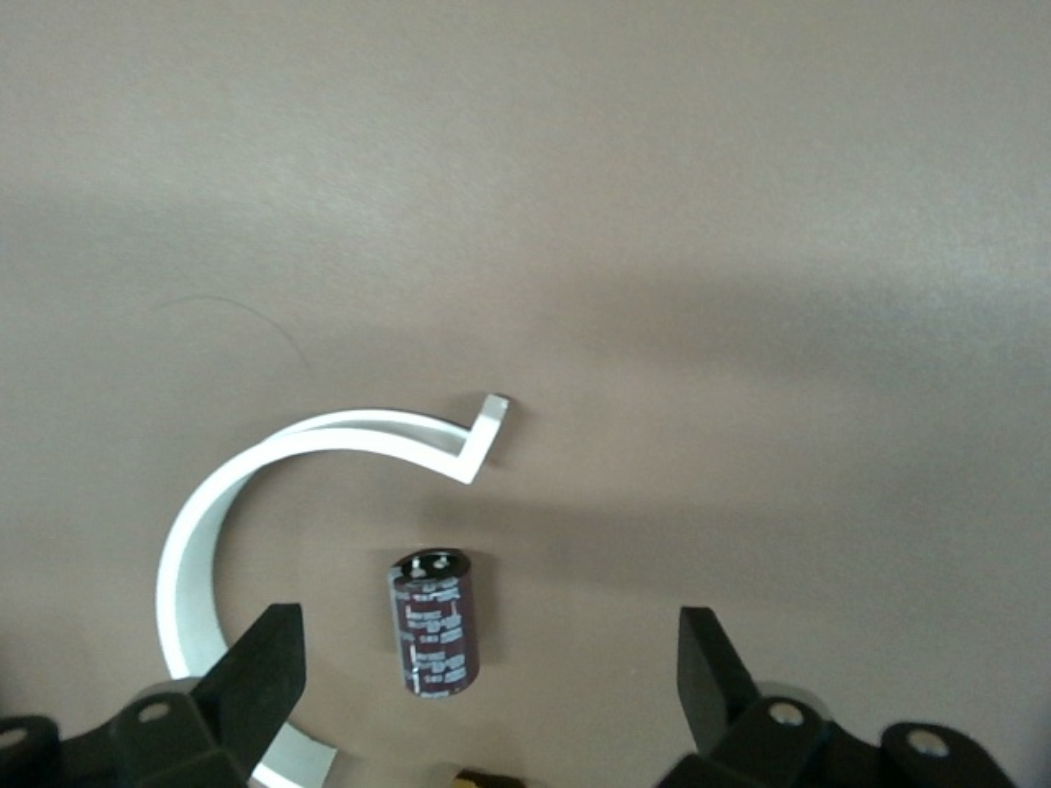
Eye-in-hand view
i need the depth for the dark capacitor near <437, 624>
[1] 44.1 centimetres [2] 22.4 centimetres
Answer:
2
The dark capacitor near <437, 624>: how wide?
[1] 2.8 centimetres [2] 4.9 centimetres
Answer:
1
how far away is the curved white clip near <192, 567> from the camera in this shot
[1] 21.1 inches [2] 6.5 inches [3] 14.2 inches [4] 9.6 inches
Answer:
4
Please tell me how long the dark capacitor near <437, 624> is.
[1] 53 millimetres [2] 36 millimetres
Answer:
1
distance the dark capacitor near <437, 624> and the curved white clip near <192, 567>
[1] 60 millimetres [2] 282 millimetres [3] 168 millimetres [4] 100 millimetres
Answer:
4
